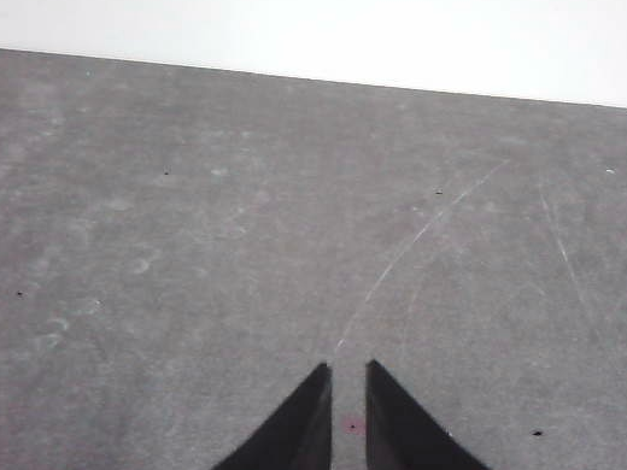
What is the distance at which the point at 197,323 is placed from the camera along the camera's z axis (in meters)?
0.303

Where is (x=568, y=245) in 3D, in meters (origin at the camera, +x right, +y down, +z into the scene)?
(0.197, 0.008, 0.410)

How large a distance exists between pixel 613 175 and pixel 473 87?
22.1 cm

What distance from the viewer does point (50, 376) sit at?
264mm

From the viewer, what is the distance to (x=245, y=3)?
0.638 m

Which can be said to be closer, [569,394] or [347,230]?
[569,394]

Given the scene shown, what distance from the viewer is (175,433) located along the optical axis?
9.57 inches

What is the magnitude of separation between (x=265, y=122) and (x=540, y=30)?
0.354 m

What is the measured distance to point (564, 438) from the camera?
0.841ft

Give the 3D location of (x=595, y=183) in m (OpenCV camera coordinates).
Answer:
(0.271, -0.050, 0.513)

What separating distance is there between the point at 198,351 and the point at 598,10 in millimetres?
613

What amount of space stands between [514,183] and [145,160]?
1.070 ft

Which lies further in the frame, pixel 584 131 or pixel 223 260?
pixel 584 131

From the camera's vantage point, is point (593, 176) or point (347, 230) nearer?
point (347, 230)

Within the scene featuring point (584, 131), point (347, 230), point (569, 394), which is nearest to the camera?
point (569, 394)

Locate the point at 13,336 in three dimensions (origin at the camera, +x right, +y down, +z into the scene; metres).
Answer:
(-0.151, 0.052, 0.284)

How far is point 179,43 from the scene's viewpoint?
0.666m

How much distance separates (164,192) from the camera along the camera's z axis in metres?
0.422

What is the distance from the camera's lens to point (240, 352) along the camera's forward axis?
28.7 cm

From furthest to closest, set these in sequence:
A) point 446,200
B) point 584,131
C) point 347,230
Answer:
point 584,131
point 446,200
point 347,230

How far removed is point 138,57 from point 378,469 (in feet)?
2.197

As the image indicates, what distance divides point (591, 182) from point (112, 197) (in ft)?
1.406

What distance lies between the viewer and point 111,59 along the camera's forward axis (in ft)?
2.229
